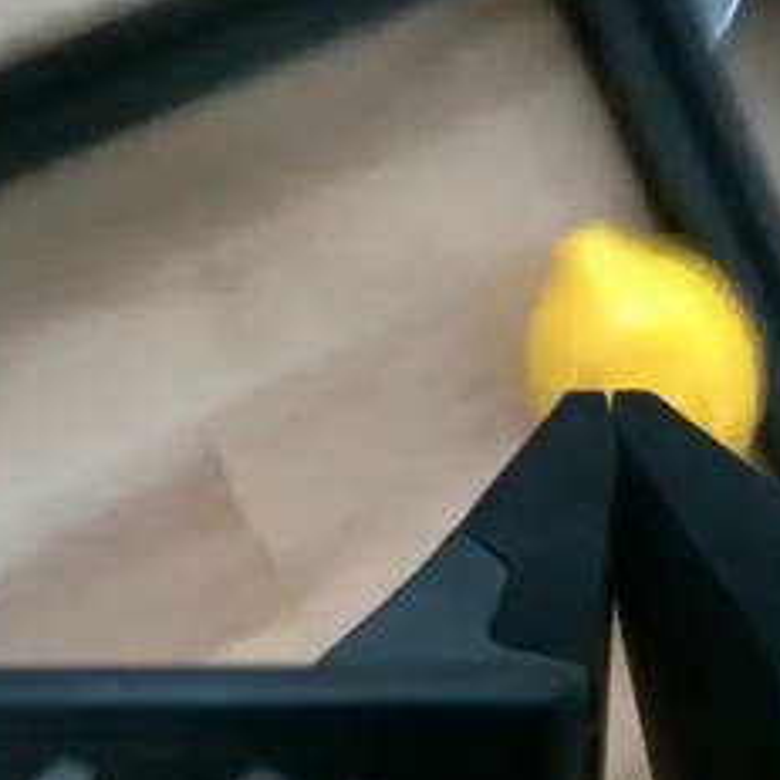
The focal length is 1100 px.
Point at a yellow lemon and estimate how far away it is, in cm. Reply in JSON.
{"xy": [643, 325], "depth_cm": 19.8}
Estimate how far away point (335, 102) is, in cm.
21.9
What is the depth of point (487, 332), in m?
0.227
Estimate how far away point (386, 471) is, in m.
0.222
